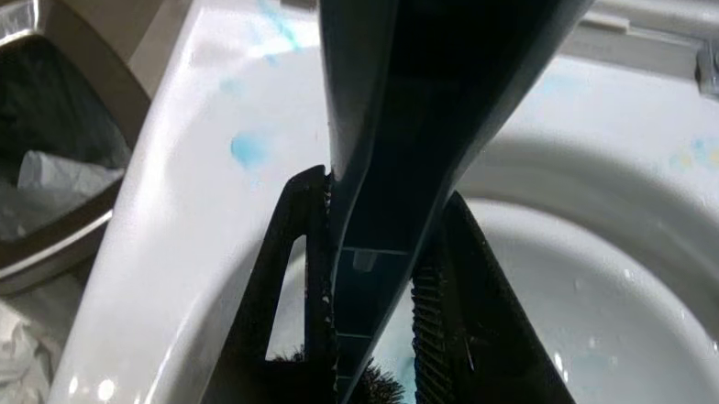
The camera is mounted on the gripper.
| the spot at (314,96) z distance from camera | 27.7 cm. |
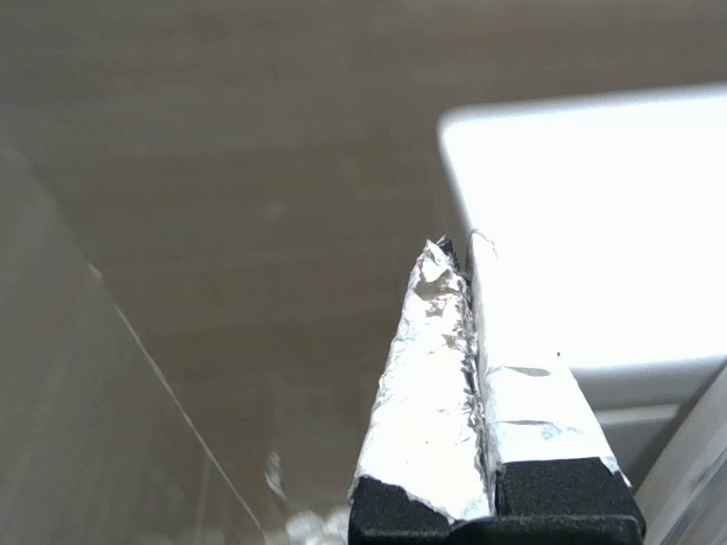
| the tank at pixel (625,228) z distance from camera | 19.7 cm. |
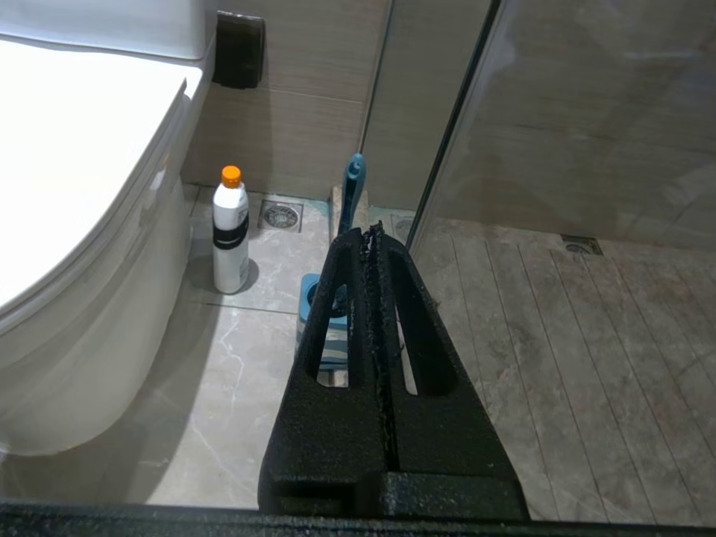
| the spot at (230,91) z distance from camera | 91.3 cm. |
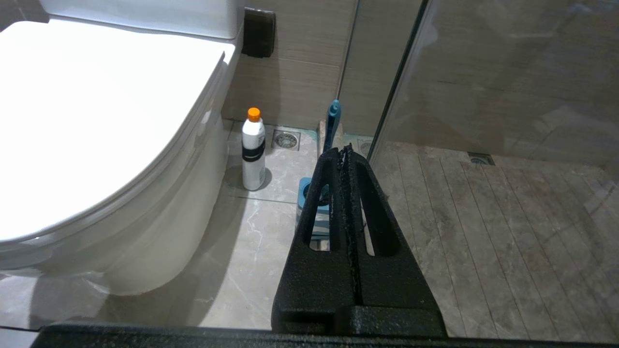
| the orange cap at pixel (254,115) z distance from camera | 74.0 cm. |
